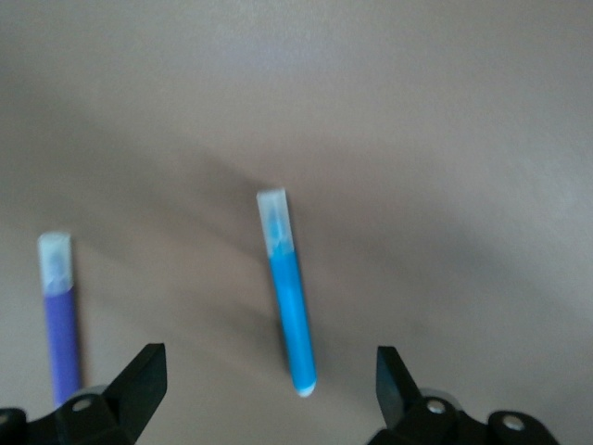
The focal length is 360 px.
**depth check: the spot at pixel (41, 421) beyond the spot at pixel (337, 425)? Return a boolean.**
false

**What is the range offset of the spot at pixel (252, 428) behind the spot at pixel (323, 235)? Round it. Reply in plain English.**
In this image, the spot at pixel (252, 428) is behind the spot at pixel (323, 235) by roughly 5 centimeters.

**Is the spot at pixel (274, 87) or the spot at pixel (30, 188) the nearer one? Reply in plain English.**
Out of the spot at pixel (274, 87) and the spot at pixel (30, 188), closest to the camera is the spot at pixel (274, 87).

